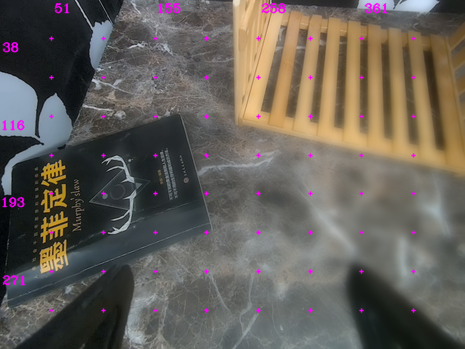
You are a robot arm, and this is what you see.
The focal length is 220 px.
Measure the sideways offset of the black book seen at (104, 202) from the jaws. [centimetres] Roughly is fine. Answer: 15 cm left
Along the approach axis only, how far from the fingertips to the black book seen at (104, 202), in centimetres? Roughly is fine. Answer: 14 cm
